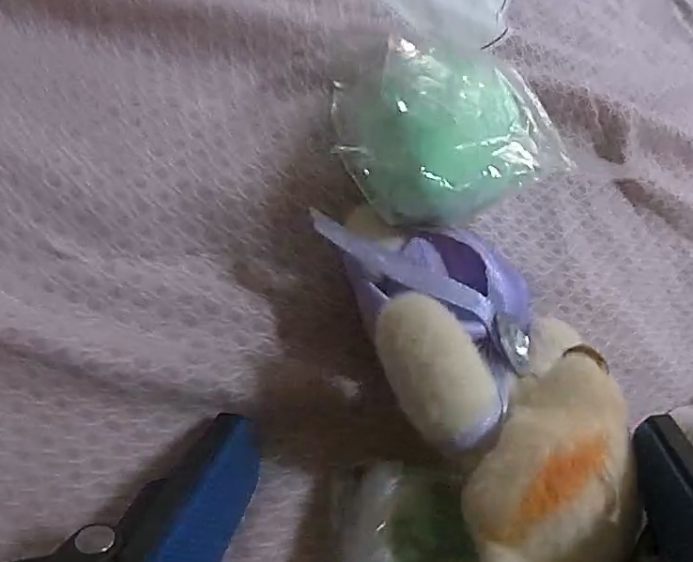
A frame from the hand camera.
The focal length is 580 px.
Along the viewing direction, how far away is the spot at pixel (641, 60) (millimetres)?
238 millimetres

In terms of distance to the camera, which is greater: the spot at pixel (622, 299) or the spot at pixel (519, 417)?
The spot at pixel (622, 299)

Give me the depth of the spot at pixel (600, 97). Answer in millimetres.
182 millimetres

